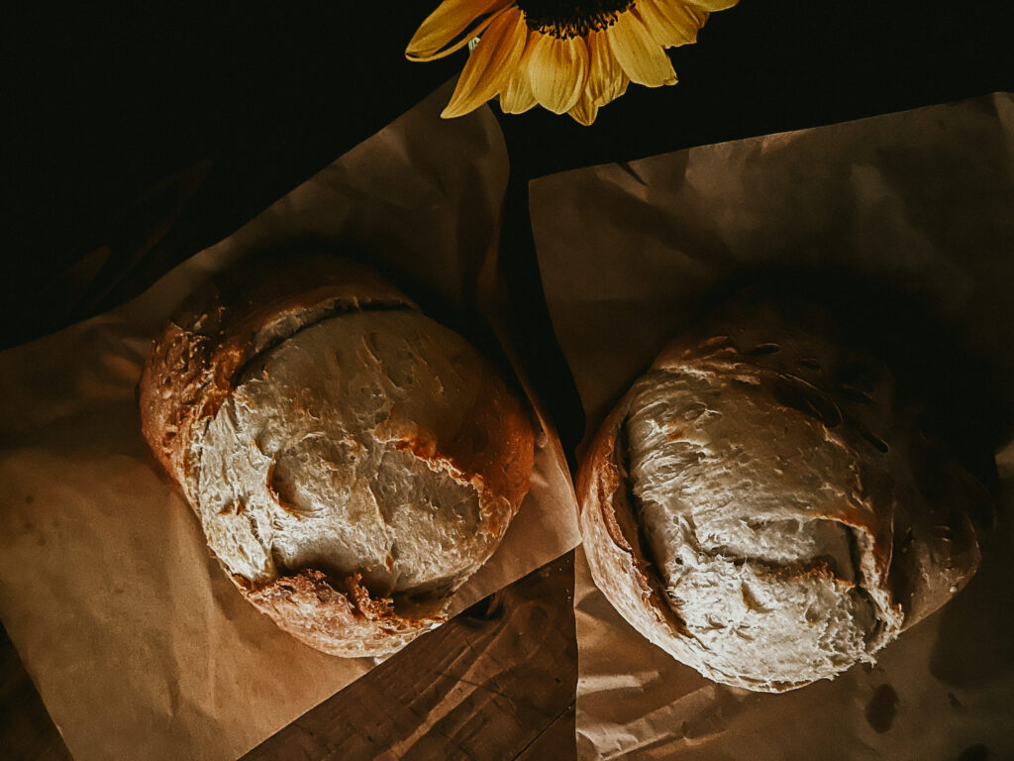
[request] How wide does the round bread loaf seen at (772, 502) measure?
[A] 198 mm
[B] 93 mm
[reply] [A]
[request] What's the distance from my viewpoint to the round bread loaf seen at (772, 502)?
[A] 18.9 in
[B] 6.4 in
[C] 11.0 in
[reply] [A]
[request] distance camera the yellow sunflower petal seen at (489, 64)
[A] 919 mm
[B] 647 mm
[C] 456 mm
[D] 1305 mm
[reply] [C]
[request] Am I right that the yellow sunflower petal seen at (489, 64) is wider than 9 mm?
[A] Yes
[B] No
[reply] [A]
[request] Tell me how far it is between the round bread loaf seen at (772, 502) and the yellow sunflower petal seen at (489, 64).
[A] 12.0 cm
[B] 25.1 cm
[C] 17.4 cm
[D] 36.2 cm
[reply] [B]
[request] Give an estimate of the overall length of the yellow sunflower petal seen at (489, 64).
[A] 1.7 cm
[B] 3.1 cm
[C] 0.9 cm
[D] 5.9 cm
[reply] [D]
